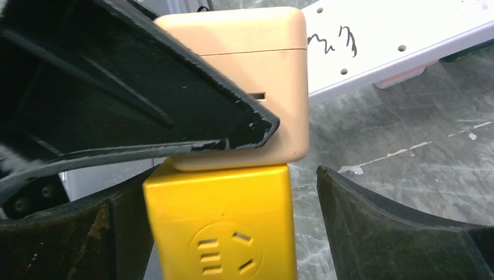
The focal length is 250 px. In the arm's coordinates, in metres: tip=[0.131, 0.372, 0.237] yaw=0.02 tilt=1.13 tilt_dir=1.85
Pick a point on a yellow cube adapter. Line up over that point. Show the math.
Yellow cube adapter: pixel (218, 228)
Going straight down, the gripper lands at: (241, 170)
Offset right in the picture ≈ 0.015 m (as if seen from straight overhead; perspective puts the point's pixel left of the landing spot)
Offset up in the picture ≈ -0.025 m
Picture right, in the arm's axes = (cos(yaw), sin(yaw)) = (cos(0.02), sin(0.02)) = (1.000, 0.020)
Picture up, in the arm's axes = (-sin(yaw), cos(yaw)) = (-0.020, 1.000)
Move = offset right · picture right + offset up · picture up = 0.015 · (1.000, 0.020) + (-0.025) · (-0.020, 1.000) = (0.015, -0.025) m
Goal = tip + move = (0.131, 0.372) + (0.015, -0.025) = (0.146, 0.347) m
Length of the move = √(0.015² + (-0.025)²) = 0.029 m
Lined up already (within 0.02 m)? 0.029 ≥ 0.02, so no
